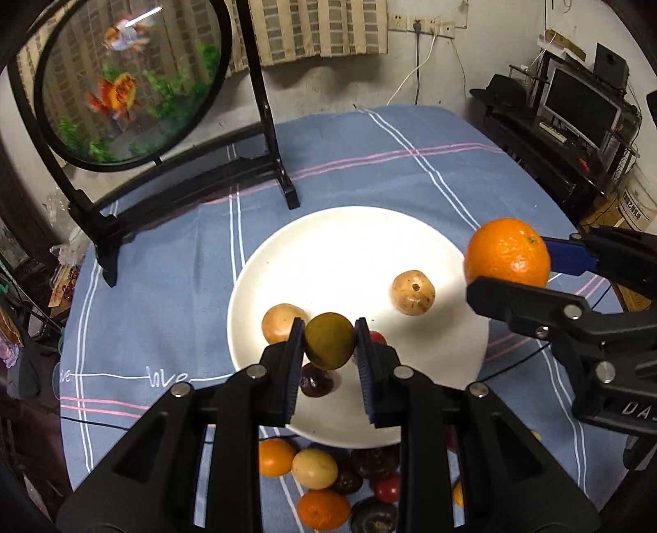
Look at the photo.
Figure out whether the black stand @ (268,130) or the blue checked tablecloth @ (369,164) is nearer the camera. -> the black stand
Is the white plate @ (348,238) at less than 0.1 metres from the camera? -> no
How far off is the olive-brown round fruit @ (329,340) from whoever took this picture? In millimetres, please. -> about 104 millimetres
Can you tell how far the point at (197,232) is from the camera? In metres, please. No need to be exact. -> about 0.34 metres
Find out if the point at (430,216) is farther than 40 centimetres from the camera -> no
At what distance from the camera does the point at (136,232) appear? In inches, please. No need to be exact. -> about 14 inches
